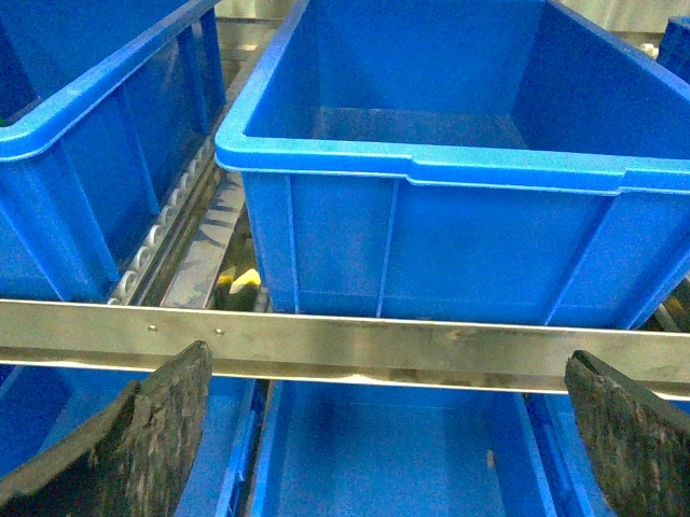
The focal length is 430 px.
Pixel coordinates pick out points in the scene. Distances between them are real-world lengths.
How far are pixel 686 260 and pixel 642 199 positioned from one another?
66mm

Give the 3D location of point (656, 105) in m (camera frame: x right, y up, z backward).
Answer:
(0.260, 0.132, -0.354)

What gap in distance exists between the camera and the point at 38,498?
5.7 centimetres

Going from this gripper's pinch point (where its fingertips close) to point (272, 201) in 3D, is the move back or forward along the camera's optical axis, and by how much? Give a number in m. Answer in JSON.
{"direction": "forward", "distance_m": 0.173}

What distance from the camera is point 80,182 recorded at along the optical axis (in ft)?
1.037

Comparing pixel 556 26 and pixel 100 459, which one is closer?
pixel 100 459

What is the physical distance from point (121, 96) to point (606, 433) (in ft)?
1.338

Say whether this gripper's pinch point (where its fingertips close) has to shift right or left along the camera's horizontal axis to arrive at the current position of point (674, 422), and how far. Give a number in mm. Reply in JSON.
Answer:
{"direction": "right", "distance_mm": 49}

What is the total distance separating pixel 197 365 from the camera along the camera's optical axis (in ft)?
0.303

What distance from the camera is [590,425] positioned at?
91mm

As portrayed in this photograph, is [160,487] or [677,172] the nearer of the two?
[160,487]

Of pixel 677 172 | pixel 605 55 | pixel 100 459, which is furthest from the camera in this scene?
pixel 605 55

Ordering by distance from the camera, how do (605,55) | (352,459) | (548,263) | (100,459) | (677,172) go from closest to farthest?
(100,459), (677,172), (548,263), (605,55), (352,459)

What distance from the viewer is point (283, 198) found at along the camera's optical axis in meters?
0.273

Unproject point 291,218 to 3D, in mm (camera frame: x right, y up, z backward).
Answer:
(-34, 29, -281)

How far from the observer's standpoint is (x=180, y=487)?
0.291 ft

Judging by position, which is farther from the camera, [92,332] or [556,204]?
[92,332]

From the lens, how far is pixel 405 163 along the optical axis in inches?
9.48

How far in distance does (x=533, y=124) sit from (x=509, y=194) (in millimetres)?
391

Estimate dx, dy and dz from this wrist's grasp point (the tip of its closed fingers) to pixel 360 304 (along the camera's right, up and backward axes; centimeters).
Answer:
(0.5, -1.2, -24.5)

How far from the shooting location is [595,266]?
304mm

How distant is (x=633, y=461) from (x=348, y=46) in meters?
0.672

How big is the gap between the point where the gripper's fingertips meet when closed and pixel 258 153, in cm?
17.3

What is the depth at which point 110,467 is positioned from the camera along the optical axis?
2.56 inches

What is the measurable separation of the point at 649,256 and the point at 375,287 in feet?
0.628

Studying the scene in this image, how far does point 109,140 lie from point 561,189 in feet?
1.125

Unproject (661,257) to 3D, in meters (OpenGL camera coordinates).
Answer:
(0.219, 0.004, -0.293)
